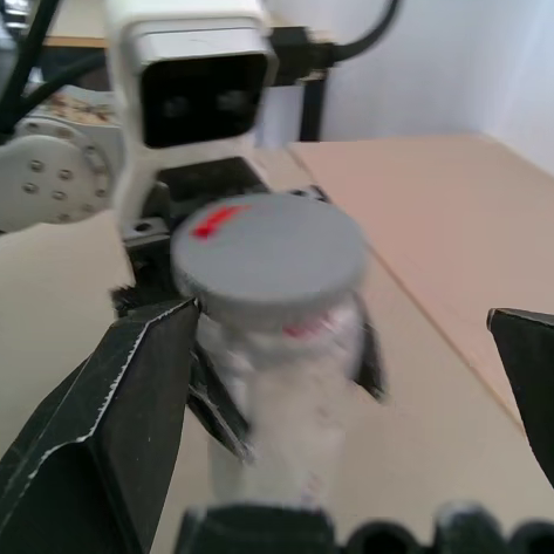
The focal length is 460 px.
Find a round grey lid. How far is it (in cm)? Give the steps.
Position in the image: (268, 260)
Edges: (172, 261), (364, 261)
Apparent size = 364 - 172 = 192 px
Actual size ≈ 4.7 cm
Depth = focal length × actual size / apparent size = 460 × 4.7 / 192 = 11.3 cm
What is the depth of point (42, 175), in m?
0.21
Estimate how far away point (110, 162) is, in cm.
21.5
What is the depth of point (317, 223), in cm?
12.7
